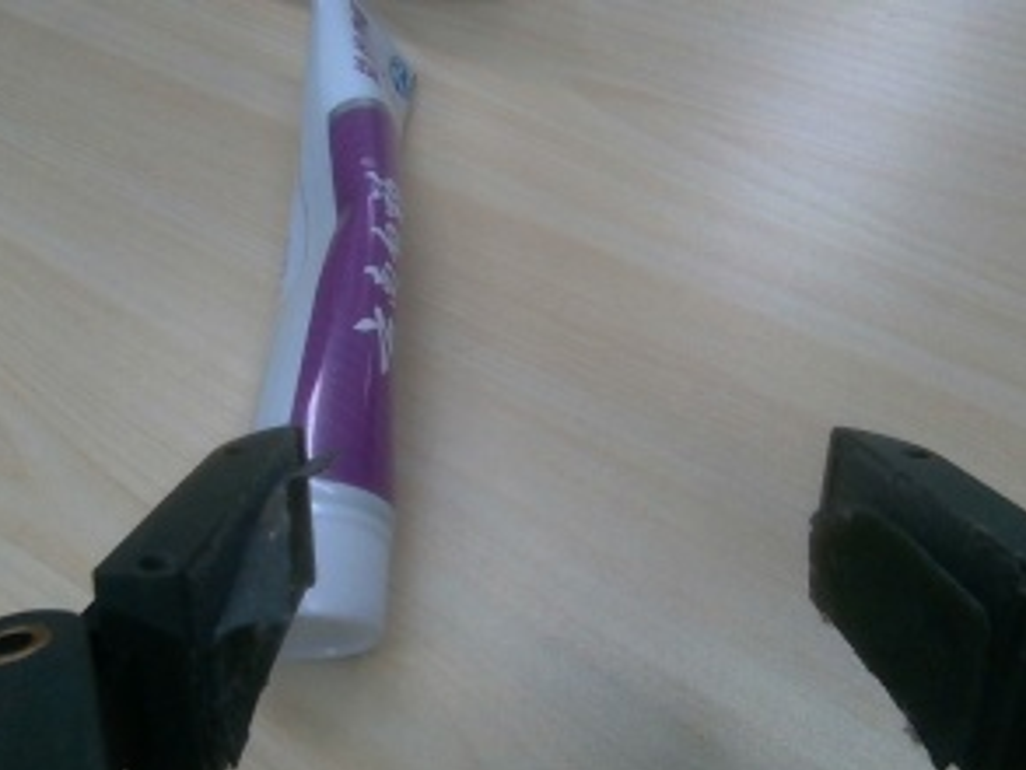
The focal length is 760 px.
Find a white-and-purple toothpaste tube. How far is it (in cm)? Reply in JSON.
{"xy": [327, 386], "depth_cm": 14.1}
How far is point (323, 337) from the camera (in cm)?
14.7
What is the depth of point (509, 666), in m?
0.14
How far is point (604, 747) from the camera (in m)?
0.14
